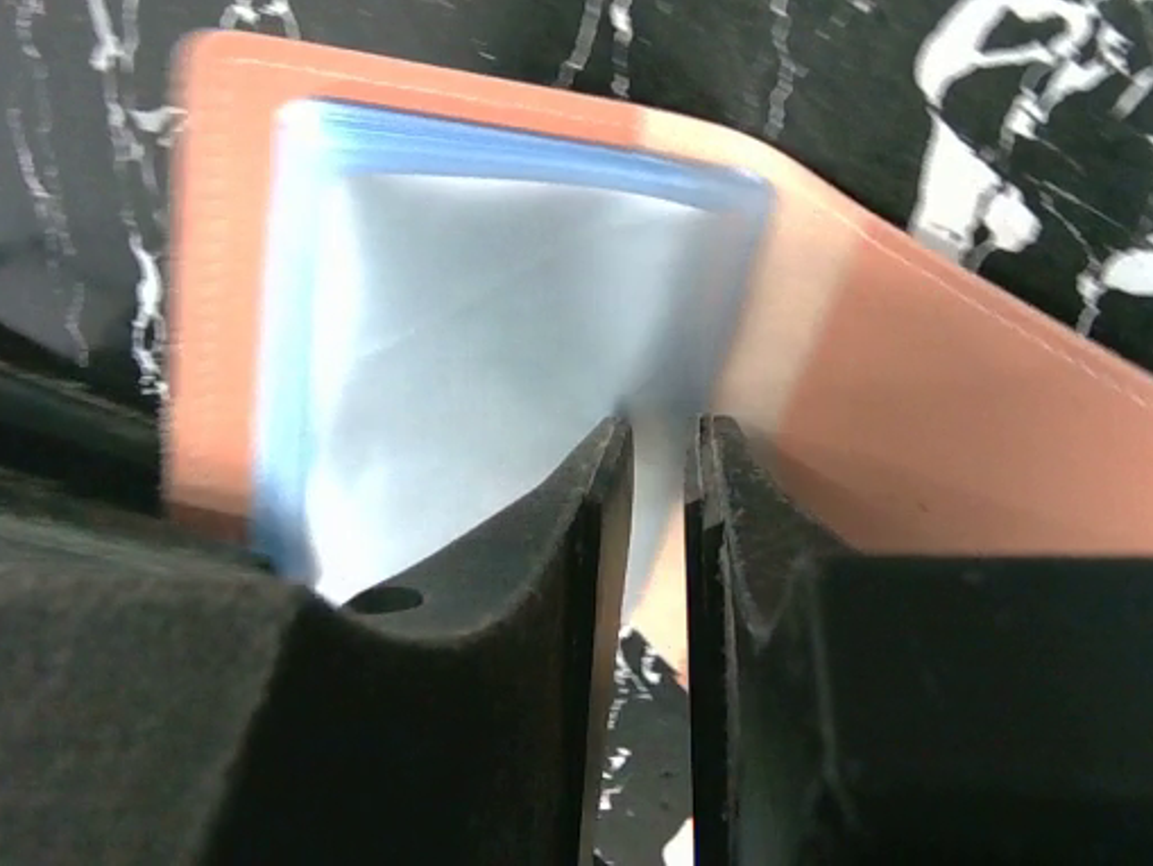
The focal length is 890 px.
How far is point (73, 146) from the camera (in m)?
0.24
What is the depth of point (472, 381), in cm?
14.0
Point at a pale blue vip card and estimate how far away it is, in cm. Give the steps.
Location: (485, 289)
Opposite edges: (263, 340), (706, 409)
Span in pixels = sqrt((706 - 263)^2 + (409 - 340)^2) = 448 px
True span: about 6.8 cm
Depth = focal length * true span / span in pixels = 890 * 6.8 / 448 = 13.5 cm
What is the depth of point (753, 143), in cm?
13.6
